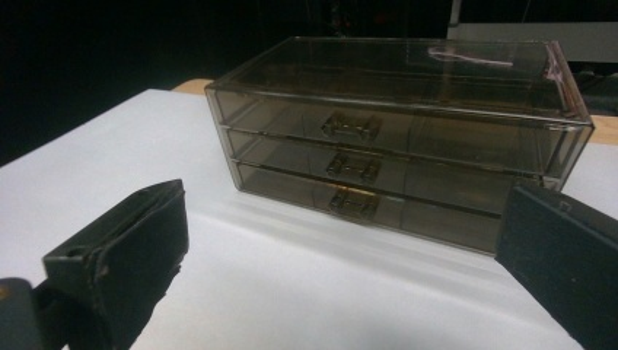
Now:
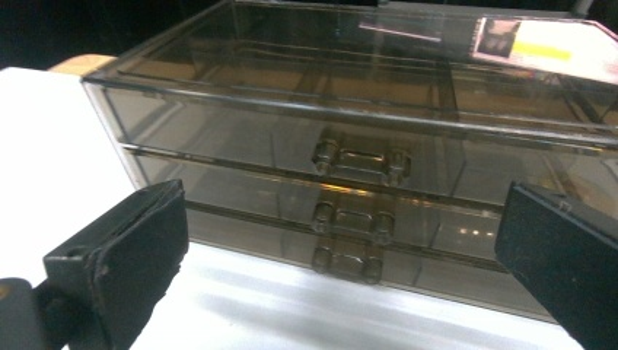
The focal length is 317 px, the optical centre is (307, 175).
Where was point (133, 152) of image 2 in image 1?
[227, 131]
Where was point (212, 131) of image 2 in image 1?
[271, 116]
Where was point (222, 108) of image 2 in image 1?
[277, 101]
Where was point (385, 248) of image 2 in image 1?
[378, 196]
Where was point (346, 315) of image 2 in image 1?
[350, 242]
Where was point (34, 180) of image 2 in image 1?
[165, 157]
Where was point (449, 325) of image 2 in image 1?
[422, 254]
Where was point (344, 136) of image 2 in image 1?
[342, 115]
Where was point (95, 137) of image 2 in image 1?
[201, 133]
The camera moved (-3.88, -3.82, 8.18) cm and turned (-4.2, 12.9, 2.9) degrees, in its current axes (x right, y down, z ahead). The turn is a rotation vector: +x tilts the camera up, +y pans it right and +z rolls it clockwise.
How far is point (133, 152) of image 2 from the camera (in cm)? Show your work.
Match in image 1: (227, 131)
Lens distortion: small
Corrected for the turn = (227, 131) rotated by (4.2, -12.9, -2.9) degrees = (140, 108)
Parallax in y = 108 − 152 = -44 px
Pixels from centre = 108 − 175 = -67 px
Depth = (focal length × move down − pixels from centre × move ahead) ÷ parallax = (317 × (-3.82) − (-67) × 8.18) ÷ (-44) = (-1210.94 − (-548.06)) ÷ (-44) = -662.88 ÷ (-44) = 15.1 cm
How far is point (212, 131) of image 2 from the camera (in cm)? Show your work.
Match in image 1: (271, 116)
Lens distortion: small
Corrected for the turn = (271, 116) rotated by (4.2, -12.9, -2.9) degrees = (190, 91)
Parallax in y = 91 − 131 = -40 px
Pixels from centre = 91 − 175 = -84 px
Depth = (focal length × move down − pixels from centre × move ahead) ÷ parallax = (317 × (-3.82) − (-84) × 8.18) ÷ (-40) = (-1210.94 − (-687.12)) ÷ (-40) = -523.82 ÷ (-40) = 13.1 cm
